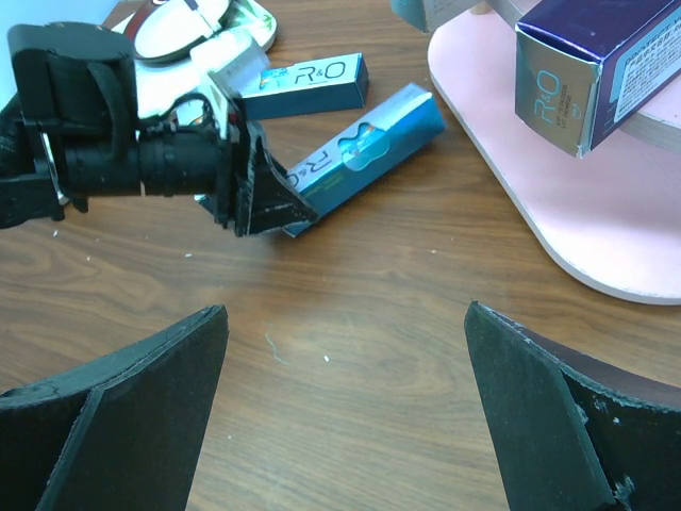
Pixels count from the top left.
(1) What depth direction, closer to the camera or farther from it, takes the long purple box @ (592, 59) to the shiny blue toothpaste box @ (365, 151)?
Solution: Farther
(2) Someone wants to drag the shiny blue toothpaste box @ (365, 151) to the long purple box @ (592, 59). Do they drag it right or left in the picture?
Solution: Right
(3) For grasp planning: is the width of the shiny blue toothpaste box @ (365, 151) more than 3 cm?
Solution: Yep
